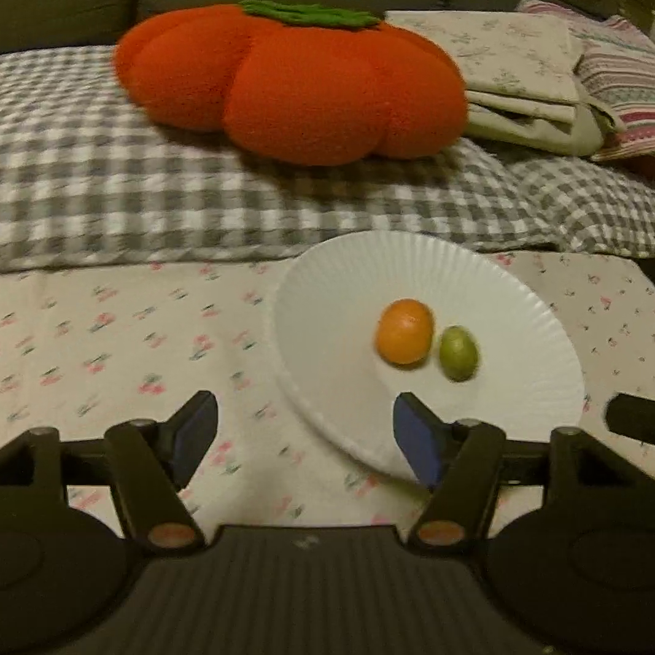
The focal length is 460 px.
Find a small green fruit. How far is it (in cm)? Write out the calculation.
Location: (460, 353)
Endpoints: (459, 326), (459, 382)
Apparent span = 382 - 326 = 56 px
Physical span: about 3.7 cm
Depth = focal length * physical span / apparent span = 460 * 3.7 / 56 = 30.4 cm
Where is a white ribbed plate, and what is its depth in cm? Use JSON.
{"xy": [343, 280], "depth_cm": 31.6}
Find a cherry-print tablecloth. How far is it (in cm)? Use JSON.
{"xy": [67, 347], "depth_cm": 26.7}
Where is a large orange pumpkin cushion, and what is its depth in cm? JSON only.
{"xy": [300, 77], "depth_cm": 31.4}
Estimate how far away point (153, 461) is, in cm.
8.3
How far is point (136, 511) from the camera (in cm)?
6.5
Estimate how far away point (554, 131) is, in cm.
52.2
